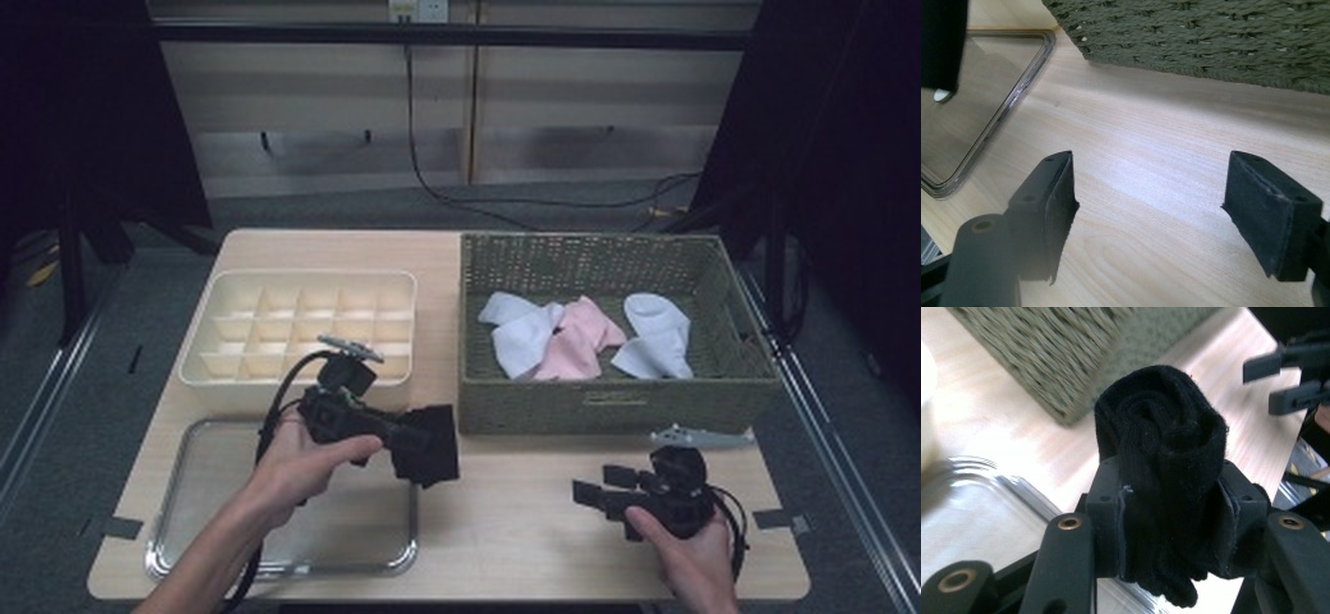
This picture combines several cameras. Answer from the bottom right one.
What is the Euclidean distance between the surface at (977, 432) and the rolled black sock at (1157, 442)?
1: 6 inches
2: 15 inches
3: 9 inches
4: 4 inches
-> 1
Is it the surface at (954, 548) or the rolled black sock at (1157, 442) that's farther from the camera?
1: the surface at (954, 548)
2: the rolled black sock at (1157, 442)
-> 1
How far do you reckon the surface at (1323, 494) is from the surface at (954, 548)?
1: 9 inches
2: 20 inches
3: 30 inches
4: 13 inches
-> 2
